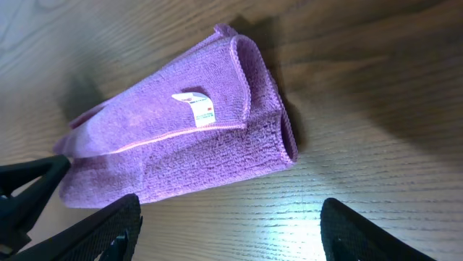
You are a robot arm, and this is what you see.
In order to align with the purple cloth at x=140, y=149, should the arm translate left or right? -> left
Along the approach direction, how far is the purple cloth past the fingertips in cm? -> approx. 12.9 cm
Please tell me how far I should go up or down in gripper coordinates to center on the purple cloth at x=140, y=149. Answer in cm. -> down 4.3 cm
